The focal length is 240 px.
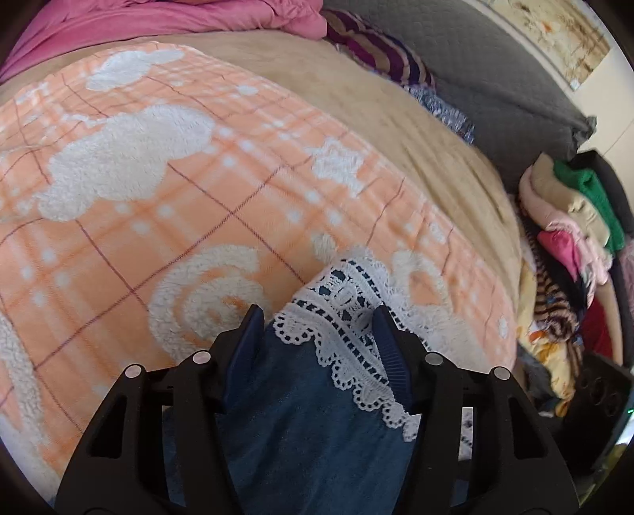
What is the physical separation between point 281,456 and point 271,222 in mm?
126

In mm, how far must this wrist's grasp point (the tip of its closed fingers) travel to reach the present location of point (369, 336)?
33

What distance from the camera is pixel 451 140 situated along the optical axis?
1.692 feet

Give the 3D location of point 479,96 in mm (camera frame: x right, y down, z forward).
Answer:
(668, -638, 675)

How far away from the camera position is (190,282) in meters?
0.11

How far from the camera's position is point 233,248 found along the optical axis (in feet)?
0.42

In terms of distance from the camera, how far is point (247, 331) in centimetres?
8.8

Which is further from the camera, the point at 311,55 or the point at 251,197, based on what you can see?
the point at 311,55

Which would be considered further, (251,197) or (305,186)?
(305,186)

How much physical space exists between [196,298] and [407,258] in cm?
15.5

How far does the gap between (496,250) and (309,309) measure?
1.051 feet

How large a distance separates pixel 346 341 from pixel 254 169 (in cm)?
12.4

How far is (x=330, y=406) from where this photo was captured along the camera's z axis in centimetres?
9.1

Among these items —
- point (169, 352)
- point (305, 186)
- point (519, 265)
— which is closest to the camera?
point (169, 352)

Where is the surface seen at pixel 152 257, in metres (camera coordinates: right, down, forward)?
(-0.084, 0.002, 0.105)

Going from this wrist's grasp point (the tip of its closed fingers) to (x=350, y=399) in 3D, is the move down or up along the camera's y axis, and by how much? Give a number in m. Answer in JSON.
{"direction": "down", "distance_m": 0.033}

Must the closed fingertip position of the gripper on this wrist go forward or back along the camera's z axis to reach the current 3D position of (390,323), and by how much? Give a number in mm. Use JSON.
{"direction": "back", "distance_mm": 33}

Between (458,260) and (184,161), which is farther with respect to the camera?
(458,260)

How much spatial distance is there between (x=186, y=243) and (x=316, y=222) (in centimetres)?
8.3

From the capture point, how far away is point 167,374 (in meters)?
0.07

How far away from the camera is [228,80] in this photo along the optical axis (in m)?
0.21

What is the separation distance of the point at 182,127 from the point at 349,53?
29.41 inches

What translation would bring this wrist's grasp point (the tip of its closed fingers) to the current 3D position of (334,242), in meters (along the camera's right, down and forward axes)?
(0.012, -0.041, 0.028)

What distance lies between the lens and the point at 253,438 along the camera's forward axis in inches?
2.81

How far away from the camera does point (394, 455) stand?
0.09 metres

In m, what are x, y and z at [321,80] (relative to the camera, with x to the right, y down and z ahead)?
(0.008, -0.280, 0.327)

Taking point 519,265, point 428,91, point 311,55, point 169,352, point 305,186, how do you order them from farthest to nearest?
point 428,91
point 311,55
point 519,265
point 305,186
point 169,352
